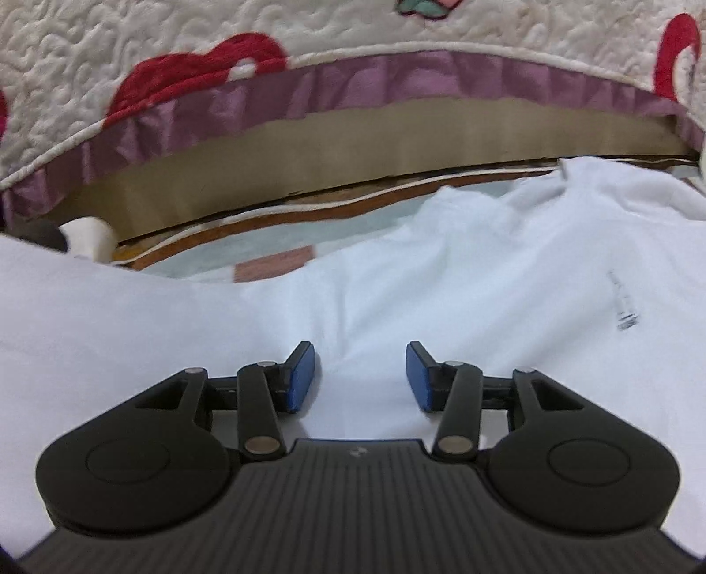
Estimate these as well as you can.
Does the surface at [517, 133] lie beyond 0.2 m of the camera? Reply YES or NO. YES.
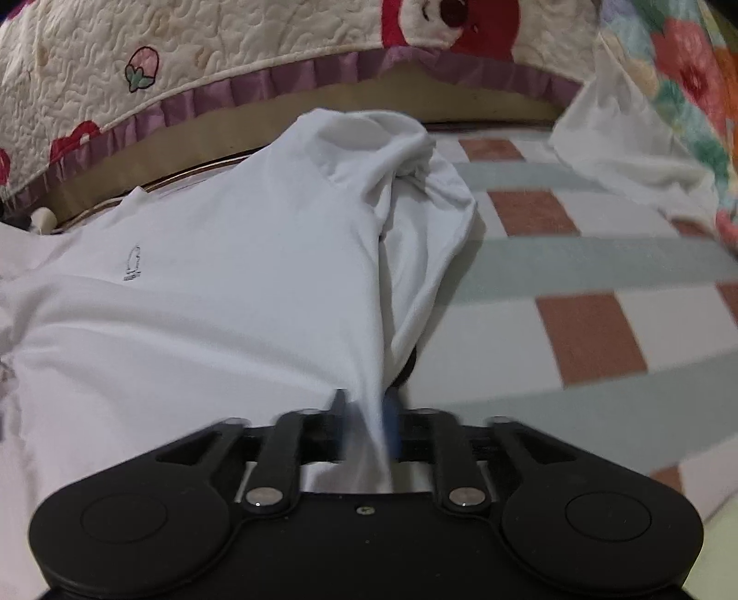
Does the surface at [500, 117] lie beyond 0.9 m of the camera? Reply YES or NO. NO.
